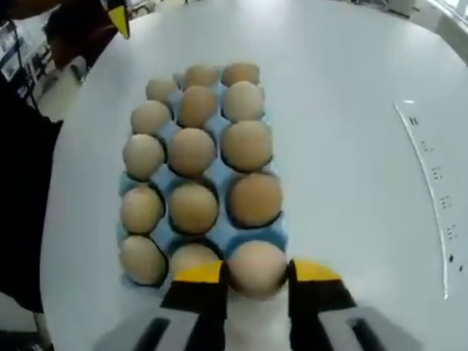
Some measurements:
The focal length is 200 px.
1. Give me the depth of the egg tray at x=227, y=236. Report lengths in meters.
0.138 m
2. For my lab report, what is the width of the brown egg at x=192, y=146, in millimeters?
39 mm
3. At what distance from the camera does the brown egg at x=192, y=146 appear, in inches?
5.8 in
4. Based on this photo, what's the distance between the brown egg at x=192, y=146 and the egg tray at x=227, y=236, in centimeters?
7.2 cm
